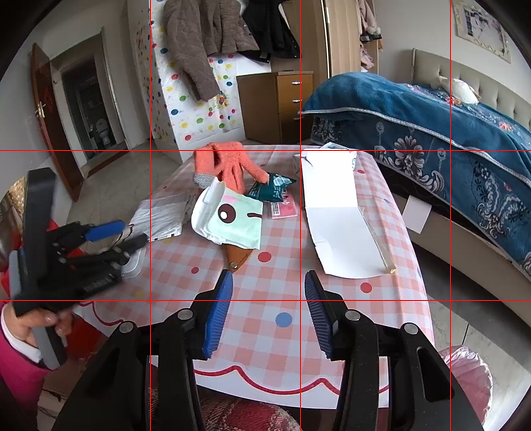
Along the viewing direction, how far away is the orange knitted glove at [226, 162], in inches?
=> 9.9 in
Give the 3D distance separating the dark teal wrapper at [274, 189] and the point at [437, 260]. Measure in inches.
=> 31.4 in
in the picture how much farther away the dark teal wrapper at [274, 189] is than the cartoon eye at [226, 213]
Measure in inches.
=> 1.9 in
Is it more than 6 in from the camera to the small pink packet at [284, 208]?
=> yep
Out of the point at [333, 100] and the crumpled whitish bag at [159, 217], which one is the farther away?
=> the point at [333, 100]
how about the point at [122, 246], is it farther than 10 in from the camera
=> nope
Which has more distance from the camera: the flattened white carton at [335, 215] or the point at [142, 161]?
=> the point at [142, 161]
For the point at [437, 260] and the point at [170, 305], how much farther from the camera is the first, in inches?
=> 17.3 in
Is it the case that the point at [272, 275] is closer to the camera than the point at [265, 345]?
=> nope
